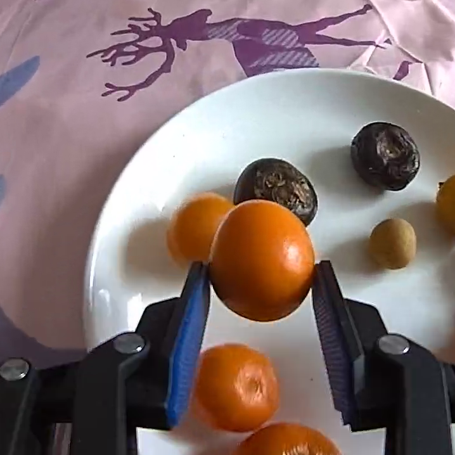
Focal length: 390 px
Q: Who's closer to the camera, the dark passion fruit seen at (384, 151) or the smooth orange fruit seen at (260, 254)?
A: the smooth orange fruit
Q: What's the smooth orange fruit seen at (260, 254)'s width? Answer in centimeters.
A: roughly 3.1 centimeters
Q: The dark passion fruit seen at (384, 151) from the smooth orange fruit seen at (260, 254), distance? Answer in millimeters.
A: roughly 126 millimeters
